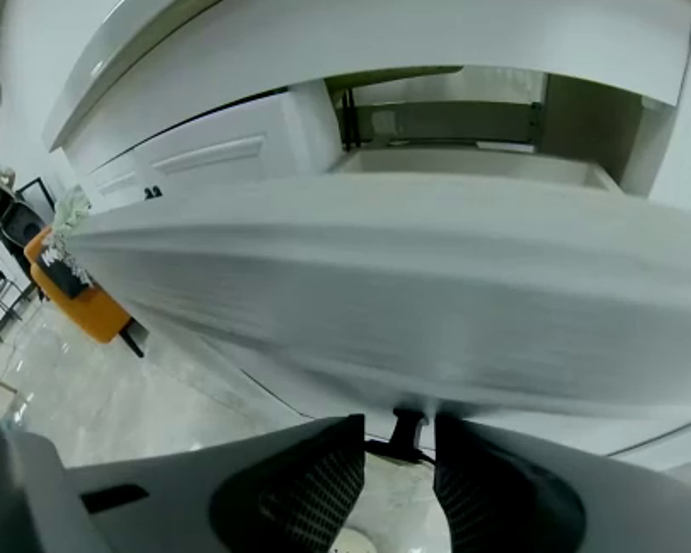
please estimate depth for the small dark handle @ [405, 429]
[A] 0.191 m [B] 0.050 m [C] 0.098 m
=> [C]
please estimate depth for the point at [526, 113]
[A] 0.420 m [B] 0.828 m
=> [A]
please estimate depth for the point at [235, 164]
[A] 0.256 m [B] 0.138 m [C] 0.476 m [D] 0.885 m
=> [A]
